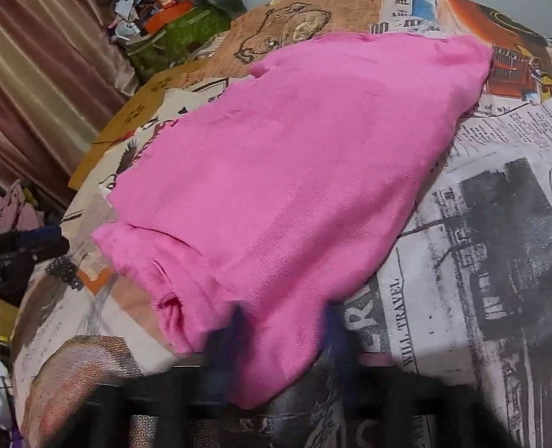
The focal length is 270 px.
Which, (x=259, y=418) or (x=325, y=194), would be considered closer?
(x=259, y=418)

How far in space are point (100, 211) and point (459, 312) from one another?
1.210 ft

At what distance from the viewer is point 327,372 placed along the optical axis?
3.79 inches

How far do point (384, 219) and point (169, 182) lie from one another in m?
0.140

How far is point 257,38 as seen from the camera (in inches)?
19.58

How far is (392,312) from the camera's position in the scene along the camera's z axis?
0.364 feet

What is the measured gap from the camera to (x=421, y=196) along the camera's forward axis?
0.425 feet

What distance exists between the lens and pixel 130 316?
126mm

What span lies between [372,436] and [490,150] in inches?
6.24

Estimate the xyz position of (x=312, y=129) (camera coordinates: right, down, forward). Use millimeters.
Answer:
(21, -56, 150)

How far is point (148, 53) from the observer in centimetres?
124.9

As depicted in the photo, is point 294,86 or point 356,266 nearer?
point 356,266

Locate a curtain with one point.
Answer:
(7,88)

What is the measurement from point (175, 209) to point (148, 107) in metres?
0.637

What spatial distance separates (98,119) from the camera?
1289mm

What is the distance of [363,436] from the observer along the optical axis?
0.242 ft

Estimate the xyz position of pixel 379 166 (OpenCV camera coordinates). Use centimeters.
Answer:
(5.0, -2.9, 12.2)

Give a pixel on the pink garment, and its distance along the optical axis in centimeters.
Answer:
[297,175], 13.2 centimeters

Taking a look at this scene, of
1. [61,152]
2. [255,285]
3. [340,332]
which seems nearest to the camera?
[340,332]
